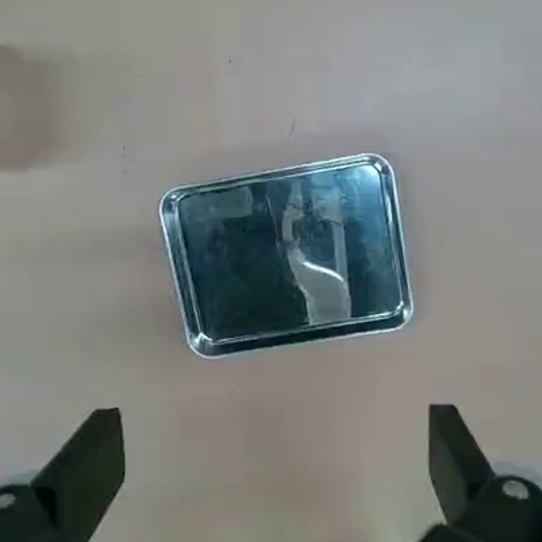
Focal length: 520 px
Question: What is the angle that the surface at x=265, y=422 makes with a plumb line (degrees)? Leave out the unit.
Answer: 90

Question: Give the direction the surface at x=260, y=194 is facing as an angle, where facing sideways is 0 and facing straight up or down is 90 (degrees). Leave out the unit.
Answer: 88

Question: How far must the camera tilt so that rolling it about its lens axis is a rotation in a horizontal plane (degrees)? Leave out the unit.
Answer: 15

